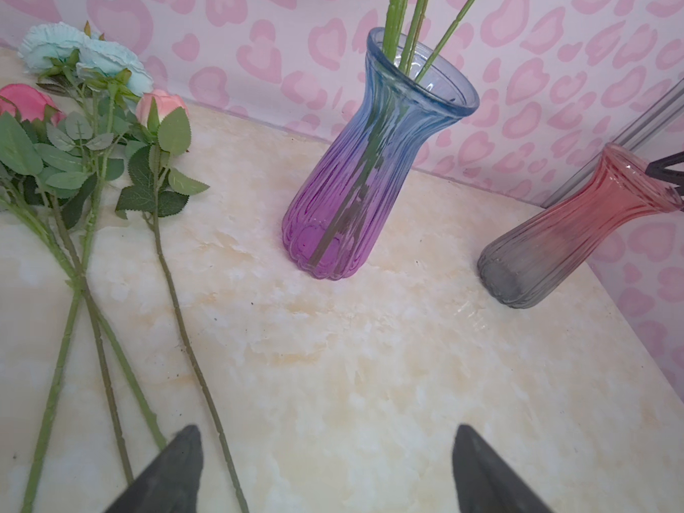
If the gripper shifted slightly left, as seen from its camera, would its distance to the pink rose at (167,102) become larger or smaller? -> smaller
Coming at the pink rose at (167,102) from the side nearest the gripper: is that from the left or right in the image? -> right
